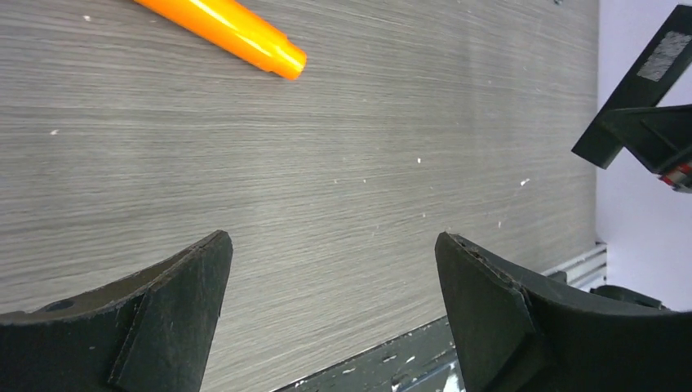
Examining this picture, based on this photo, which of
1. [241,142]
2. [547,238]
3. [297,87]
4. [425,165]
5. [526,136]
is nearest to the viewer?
[241,142]

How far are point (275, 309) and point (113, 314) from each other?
23.9 cm

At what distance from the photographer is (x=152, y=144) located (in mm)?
237

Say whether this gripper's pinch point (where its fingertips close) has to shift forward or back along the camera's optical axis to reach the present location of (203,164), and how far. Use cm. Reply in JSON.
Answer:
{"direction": "forward", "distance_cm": 10.9}

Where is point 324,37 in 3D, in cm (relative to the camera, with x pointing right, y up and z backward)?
(-1.9, 14.3, -31.3)

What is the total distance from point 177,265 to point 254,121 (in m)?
0.196

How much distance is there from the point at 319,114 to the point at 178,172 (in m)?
0.128

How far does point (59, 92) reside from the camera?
8.18 inches

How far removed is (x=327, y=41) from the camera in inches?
12.43

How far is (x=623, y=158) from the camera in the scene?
0.679 metres

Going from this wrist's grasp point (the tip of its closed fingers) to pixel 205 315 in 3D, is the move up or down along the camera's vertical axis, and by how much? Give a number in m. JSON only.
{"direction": "down", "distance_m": 0.021}

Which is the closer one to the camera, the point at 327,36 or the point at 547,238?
the point at 327,36

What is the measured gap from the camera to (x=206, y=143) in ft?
0.847

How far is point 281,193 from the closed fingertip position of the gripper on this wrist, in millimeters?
156

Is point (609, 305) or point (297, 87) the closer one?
point (609, 305)

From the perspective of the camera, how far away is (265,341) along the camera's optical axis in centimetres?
29.3

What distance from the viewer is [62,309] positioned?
72 millimetres

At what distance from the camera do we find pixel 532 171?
54.3 cm

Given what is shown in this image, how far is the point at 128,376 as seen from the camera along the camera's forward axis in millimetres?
74

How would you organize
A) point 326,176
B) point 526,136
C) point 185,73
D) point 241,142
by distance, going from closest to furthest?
point 185,73 < point 241,142 < point 326,176 < point 526,136

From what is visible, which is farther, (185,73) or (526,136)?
(526,136)

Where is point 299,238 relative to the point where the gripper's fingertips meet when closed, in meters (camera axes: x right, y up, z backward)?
(-0.038, -0.017, -0.158)

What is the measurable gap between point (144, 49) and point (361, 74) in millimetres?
185

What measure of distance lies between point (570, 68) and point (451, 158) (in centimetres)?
36.4

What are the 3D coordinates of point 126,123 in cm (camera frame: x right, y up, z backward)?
(-14.3, 4.8, -22.8)

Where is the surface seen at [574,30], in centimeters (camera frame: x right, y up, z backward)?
(39.9, 29.1, -61.1)

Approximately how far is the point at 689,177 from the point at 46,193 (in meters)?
0.464
